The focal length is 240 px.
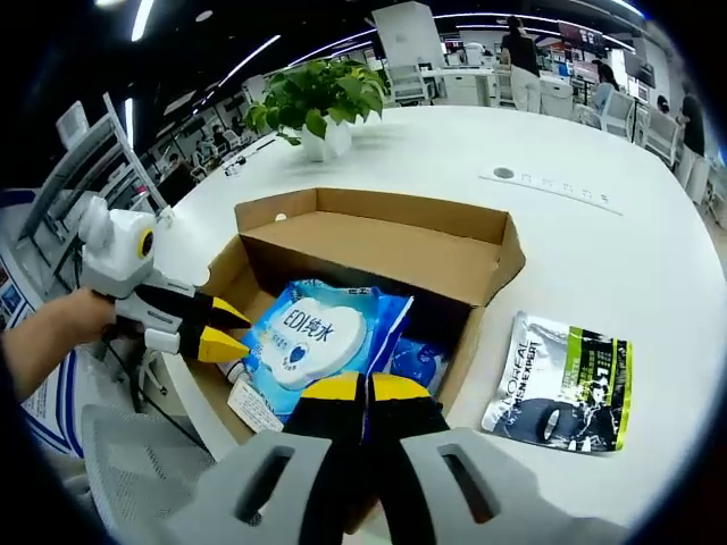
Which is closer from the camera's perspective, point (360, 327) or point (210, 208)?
point (360, 327)

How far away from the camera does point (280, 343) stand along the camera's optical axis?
171 millimetres

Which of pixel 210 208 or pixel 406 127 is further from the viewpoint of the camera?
pixel 210 208

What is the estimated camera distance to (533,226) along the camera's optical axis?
264 mm

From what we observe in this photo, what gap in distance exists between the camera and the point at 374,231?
27.5cm

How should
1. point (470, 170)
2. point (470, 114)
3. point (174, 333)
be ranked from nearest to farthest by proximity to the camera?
point (174, 333), point (470, 170), point (470, 114)

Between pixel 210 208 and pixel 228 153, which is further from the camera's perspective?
pixel 228 153

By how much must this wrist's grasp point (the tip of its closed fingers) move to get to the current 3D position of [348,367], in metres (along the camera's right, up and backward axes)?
(-0.021, -0.003, -0.003)

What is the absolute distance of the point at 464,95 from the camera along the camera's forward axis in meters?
2.132

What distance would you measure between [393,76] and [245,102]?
4.527 m

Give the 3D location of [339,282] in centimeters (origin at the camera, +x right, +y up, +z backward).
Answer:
(-2.2, -1.2, -20.5)

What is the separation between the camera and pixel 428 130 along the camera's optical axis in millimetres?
589

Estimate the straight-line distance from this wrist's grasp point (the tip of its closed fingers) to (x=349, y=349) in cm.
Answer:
2.3

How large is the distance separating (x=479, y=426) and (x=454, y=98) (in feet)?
10.416

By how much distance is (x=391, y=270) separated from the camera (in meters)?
0.174

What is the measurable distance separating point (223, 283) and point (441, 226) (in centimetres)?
28.5

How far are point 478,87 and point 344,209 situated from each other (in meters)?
2.982

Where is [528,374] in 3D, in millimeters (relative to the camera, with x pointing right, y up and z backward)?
(143, -93, -158)

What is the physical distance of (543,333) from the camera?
0.576 feet

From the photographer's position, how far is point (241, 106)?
458.0 cm

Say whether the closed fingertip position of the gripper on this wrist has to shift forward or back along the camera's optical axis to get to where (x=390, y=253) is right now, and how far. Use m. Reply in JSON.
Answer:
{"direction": "forward", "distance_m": 0.079}

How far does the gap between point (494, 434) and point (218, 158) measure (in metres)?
6.111

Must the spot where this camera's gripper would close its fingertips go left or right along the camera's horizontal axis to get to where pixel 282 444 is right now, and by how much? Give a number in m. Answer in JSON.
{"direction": "left", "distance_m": 0.035}

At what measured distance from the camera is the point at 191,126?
4059 millimetres

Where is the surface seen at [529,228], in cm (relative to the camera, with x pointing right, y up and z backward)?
(22.2, 5.2, -26.3)

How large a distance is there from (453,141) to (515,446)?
1.960 feet

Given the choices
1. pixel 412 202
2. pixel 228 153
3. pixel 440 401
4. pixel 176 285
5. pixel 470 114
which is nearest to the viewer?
pixel 440 401
